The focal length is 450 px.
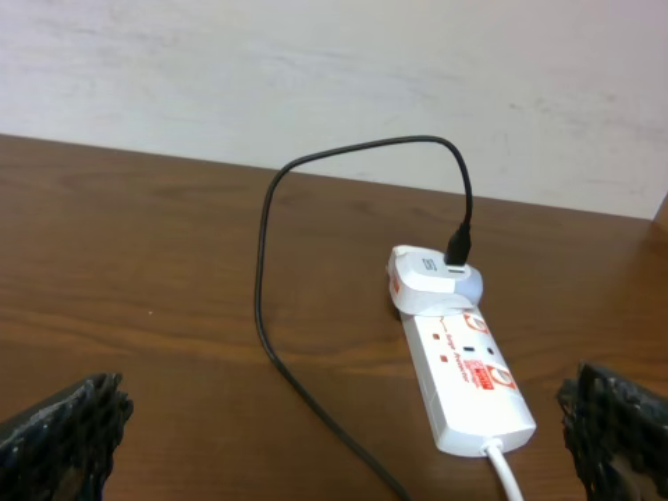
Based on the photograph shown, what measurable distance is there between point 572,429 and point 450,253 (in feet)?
0.878

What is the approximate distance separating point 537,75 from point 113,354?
0.566m

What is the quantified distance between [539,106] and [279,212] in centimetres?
37.0

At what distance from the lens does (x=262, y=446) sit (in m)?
0.262

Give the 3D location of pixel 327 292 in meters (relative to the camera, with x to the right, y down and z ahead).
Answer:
(-0.005, 0.037, 0.397)

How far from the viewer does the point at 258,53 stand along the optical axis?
537 mm

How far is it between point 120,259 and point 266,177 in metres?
0.239

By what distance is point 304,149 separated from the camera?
601 mm

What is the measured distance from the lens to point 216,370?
30.5cm

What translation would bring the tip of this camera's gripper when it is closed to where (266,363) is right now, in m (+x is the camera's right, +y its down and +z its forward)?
(-0.047, 0.045, 0.222)

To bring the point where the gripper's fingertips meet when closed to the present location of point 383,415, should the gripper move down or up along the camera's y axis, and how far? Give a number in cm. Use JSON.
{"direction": "down", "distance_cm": 7.3}

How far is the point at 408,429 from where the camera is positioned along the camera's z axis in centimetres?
28.7

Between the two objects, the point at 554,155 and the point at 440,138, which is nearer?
the point at 440,138

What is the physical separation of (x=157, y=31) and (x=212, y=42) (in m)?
0.062

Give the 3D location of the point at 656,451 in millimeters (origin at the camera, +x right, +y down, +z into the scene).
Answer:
(50, 31, 69)

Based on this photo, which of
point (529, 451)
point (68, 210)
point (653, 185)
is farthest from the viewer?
point (653, 185)

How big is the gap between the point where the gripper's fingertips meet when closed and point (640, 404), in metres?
0.056

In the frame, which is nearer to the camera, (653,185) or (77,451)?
(77,451)

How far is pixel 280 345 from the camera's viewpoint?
33.5cm

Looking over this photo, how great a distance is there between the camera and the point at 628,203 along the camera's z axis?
2.198 feet

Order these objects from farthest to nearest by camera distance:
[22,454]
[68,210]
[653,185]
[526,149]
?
[653,185] > [526,149] > [68,210] > [22,454]

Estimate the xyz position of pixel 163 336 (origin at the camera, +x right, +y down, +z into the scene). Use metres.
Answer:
(-0.123, 0.062, 0.325)

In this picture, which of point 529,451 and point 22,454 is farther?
point 529,451

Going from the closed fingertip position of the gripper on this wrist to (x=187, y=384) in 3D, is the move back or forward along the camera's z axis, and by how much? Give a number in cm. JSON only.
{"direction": "forward", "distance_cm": 19.8}

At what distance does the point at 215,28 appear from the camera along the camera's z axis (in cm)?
52.0

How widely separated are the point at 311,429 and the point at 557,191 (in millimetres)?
543

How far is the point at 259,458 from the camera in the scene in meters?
0.256
